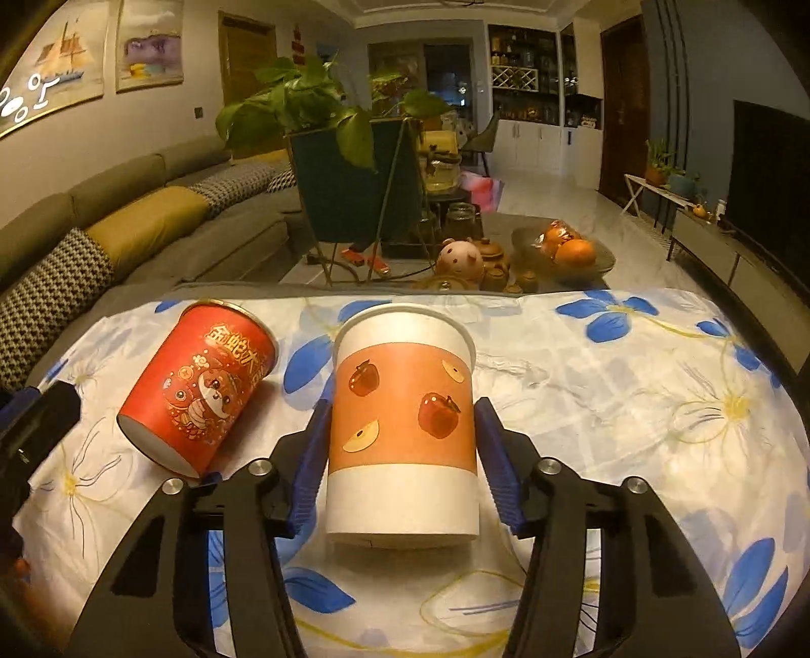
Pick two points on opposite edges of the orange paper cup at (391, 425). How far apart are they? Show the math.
True size: about 4.8 cm
Edge pixels: (331, 425), (473, 425)
Size in the image = 473 - 331 = 142 px
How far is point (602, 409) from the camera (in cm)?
14.1
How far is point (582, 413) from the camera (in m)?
0.143
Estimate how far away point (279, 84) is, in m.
0.251
